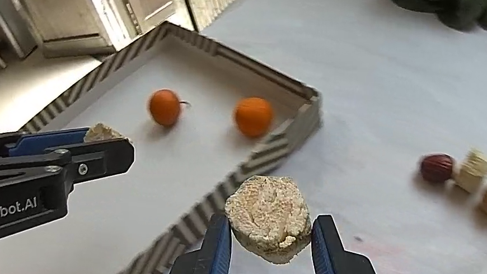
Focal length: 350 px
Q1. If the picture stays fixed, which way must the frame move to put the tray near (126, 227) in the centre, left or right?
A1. Left

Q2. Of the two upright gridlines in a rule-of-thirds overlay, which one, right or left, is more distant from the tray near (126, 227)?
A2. Right

